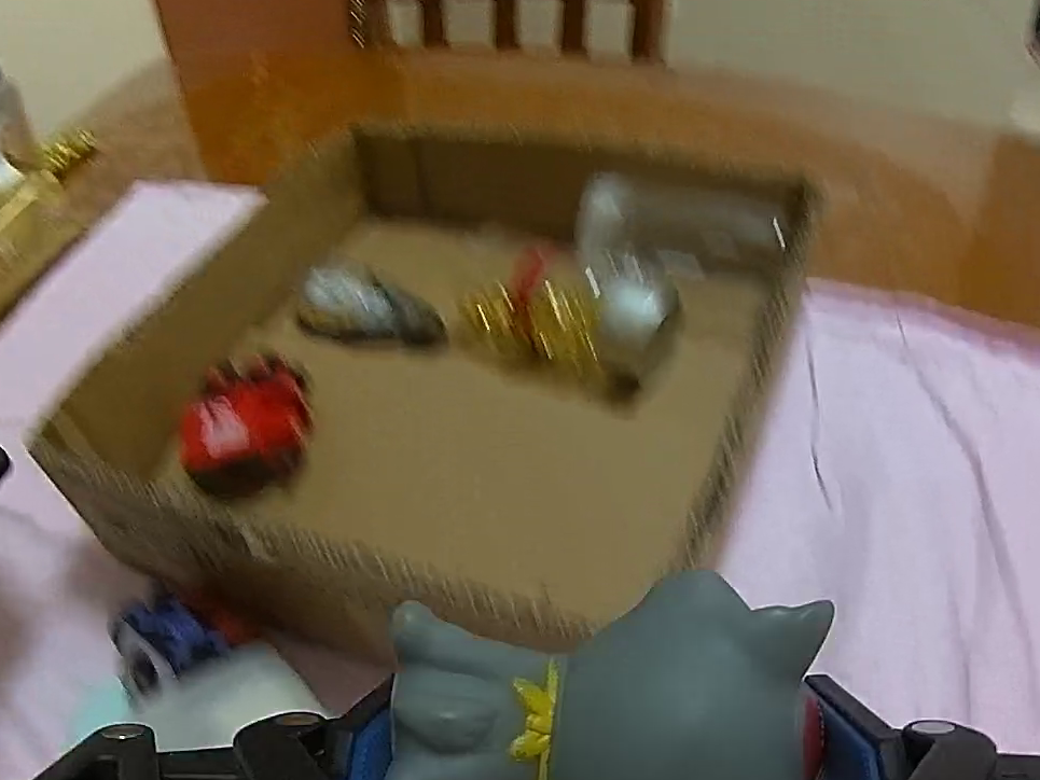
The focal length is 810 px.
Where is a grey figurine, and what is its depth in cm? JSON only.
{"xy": [609, 747], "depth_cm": 10.8}
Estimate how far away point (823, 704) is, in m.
0.120
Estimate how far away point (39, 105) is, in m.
1.047
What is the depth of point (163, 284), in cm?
41.8
